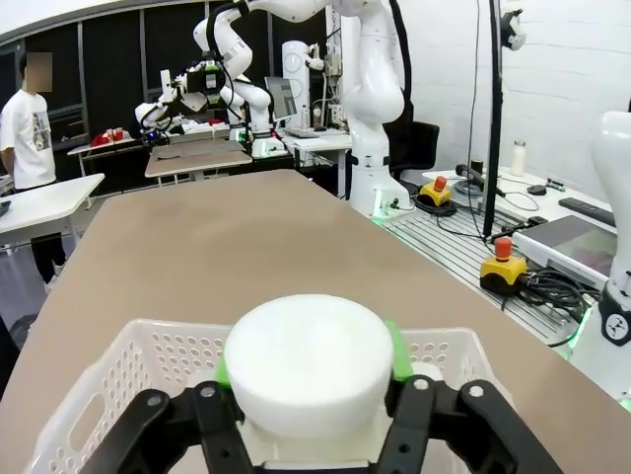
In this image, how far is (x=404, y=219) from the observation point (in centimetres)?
103.8

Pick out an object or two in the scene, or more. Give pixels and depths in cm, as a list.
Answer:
- flask cap (308, 360): 9.7 cm

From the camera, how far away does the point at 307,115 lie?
10.755ft

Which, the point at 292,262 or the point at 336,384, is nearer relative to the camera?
the point at 336,384

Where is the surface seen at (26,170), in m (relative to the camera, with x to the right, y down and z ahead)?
(-1.782, -0.452, 1.663)

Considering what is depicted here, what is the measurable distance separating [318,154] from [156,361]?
257.3cm

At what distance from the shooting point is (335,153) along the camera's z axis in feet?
8.107

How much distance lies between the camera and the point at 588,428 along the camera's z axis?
0.705ft

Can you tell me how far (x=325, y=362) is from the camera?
0.315 ft

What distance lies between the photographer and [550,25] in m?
1.896

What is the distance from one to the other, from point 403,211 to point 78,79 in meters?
4.419

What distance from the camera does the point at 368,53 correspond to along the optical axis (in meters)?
0.878

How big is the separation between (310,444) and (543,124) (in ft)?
9.710

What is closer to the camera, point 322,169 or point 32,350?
point 32,350

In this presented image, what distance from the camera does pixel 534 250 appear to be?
746 millimetres

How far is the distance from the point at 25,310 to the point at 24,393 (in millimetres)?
2382

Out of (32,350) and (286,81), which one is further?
(286,81)

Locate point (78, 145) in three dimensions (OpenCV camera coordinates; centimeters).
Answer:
(-298.9, -124.0, 372.7)
